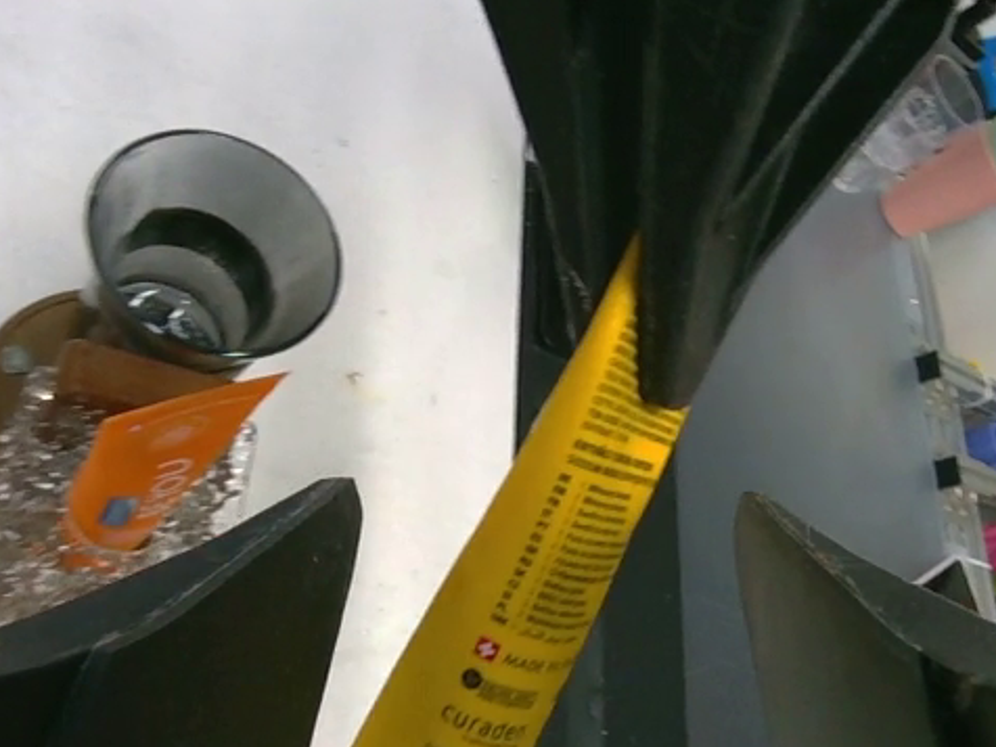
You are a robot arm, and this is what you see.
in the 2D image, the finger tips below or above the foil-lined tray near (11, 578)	above
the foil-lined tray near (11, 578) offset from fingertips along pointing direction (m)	0.036
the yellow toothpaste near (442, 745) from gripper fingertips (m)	0.044
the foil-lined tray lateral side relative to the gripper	left
